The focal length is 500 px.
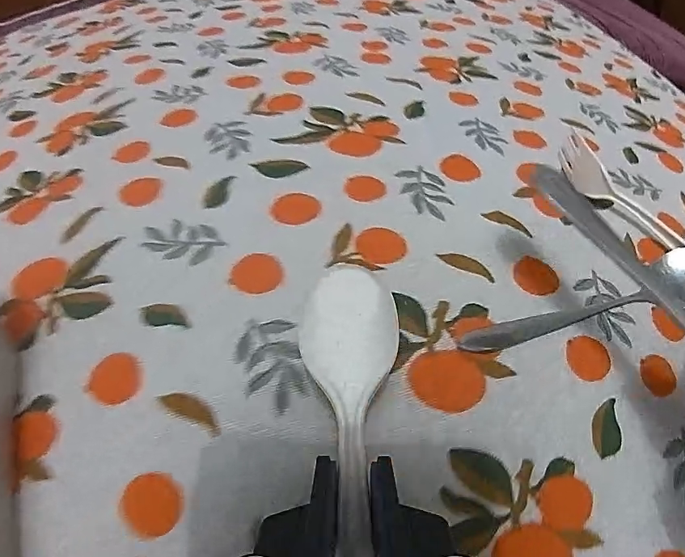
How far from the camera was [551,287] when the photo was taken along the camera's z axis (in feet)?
0.643

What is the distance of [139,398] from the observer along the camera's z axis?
156mm

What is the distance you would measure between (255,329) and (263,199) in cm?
7.2

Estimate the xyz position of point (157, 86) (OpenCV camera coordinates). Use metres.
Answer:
(-0.122, -0.131, 0.300)

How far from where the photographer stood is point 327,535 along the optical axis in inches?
3.41

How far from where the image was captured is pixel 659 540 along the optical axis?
0.413ft

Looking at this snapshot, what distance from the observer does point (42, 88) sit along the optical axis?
0.316 meters

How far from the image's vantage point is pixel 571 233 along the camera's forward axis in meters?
0.220

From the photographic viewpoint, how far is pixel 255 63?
1.053ft

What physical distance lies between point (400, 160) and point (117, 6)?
0.410 metres

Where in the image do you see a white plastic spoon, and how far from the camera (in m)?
(347, 332), 0.157 m

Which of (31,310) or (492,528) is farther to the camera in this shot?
(31,310)

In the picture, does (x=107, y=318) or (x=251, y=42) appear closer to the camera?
(x=107, y=318)

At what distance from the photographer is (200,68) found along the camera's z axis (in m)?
0.316

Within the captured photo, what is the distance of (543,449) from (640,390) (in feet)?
0.175

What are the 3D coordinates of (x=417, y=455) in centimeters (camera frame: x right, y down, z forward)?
(2.4, 5.5, 14.7)

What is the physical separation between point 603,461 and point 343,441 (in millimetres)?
92

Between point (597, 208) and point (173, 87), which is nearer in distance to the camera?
point (597, 208)
